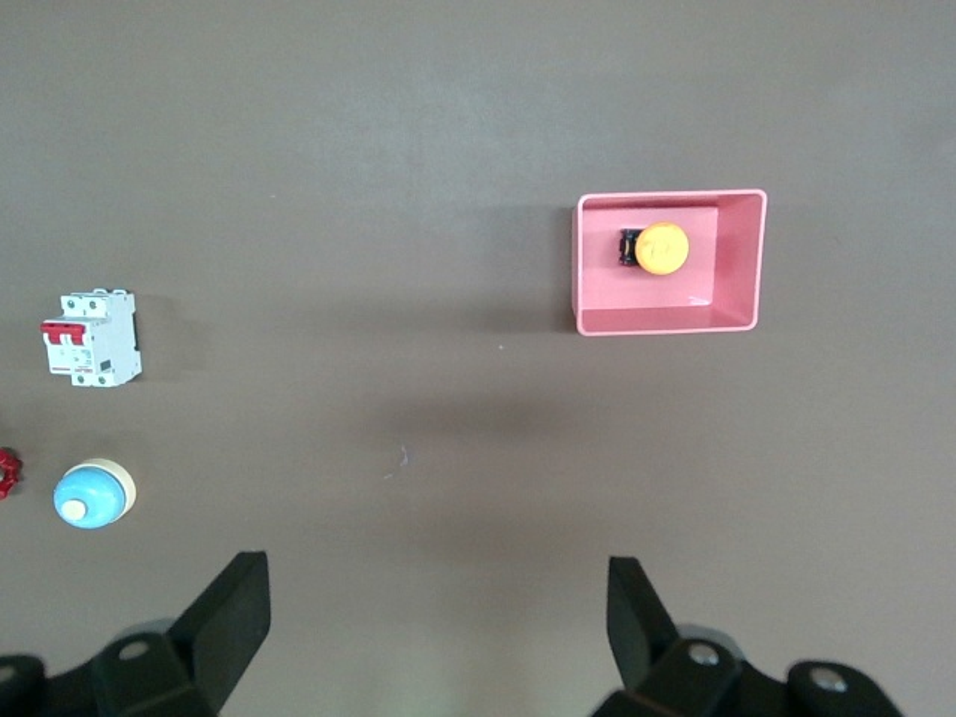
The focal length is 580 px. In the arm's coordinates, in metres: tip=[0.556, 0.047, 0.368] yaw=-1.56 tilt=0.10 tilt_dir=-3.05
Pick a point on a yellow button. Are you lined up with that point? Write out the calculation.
Yellow button: at (662, 250)
Spot straight below the gripper: (462, 339)
Error right in the image ≈ 0.153 m
Error up in the image ≈ 0.080 m
Image right, in the arm's axes = (cos(yaw), sin(yaw)) = (cos(-1.56), sin(-1.56)) = (0.011, -1.000)
Image up, in the arm's axes = (-sin(yaw), cos(yaw)) = (1.000, 0.011)
Move = error right · image right + error up · image up = 0.153 · (0.011, -1.000) + 0.080 · (1.000, 0.011) = (0.082, -0.152) m
Goal = tip + move = (0.556, 0.047) + (0.082, -0.152) = (0.638, -0.105) m
Distance to move = √(0.082² + (-0.152)²) = 0.173 m
Lined up (within 0.02 m)? 0.173 ≥ 0.02, so no
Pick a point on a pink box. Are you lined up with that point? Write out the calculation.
Pink box: at (711, 295)
Spot straight below the gripper: (462, 339)
Error right in the image ≈ 0.225 m
Error up in the image ≈ 0.038 m
Image right, in the arm's axes = (cos(yaw), sin(yaw)) = (cos(-1.56), sin(-1.56)) = (0.011, -1.000)
Image up, in the arm's axes = (-sin(yaw), cos(yaw)) = (1.000, 0.011)
Move = error right · image right + error up · image up = 0.225 · (0.011, -1.000) + 0.038 · (1.000, 0.011) = (0.040, -0.225) m
Goal = tip + move = (0.556, 0.047) + (0.040, -0.225) = (0.596, -0.178) m
Distance to move = √(0.040² + (-0.225)²) = 0.229 m
Lined up (within 0.02 m)? 0.229 ≥ 0.02, so no
